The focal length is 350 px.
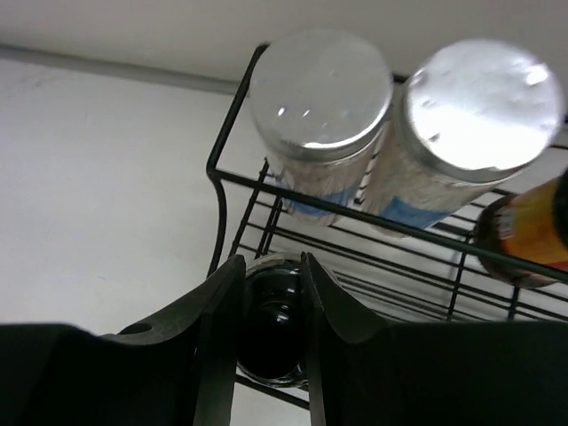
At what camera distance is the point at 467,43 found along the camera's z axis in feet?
0.468

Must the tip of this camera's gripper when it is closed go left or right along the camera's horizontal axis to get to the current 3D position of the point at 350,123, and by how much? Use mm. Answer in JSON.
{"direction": "right", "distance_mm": 31}

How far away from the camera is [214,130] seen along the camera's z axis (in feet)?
1.521

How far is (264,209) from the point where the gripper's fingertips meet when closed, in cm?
28.4

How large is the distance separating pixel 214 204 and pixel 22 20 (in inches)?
14.12

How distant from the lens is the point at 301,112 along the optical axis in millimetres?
143

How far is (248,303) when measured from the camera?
13.0 cm

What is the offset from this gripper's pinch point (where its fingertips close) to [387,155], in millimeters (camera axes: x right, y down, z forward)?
(51, -46, 8)

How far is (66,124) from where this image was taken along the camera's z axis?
0.489m

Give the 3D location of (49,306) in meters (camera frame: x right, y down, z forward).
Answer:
(-0.292, 0.112, 0.428)

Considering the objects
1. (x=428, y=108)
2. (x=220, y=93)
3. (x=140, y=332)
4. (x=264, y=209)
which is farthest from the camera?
(x=220, y=93)

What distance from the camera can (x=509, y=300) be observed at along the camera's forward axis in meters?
0.377

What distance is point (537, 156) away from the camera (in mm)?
130

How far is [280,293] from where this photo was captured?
130 millimetres

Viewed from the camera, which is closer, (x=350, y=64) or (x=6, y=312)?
(x=350, y=64)

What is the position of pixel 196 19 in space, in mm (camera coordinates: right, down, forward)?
(-98, -216, 384)

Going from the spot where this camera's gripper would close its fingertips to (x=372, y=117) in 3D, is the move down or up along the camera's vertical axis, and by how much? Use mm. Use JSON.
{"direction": "up", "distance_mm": 58}

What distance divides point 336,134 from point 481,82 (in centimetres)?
6.1

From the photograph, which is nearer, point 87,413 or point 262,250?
point 87,413

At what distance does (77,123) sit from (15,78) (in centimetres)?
13.9

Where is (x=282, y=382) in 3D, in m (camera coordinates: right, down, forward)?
(-0.001, 0.058, 0.121)

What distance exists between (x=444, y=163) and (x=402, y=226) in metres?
0.046

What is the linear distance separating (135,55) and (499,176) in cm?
49.2

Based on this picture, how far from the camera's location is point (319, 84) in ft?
0.469

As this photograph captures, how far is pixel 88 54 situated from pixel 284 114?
49.5 centimetres

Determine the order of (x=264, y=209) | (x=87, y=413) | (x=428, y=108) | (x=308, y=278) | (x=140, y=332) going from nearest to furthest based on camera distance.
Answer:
1. (x=87, y=413)
2. (x=140, y=332)
3. (x=308, y=278)
4. (x=428, y=108)
5. (x=264, y=209)
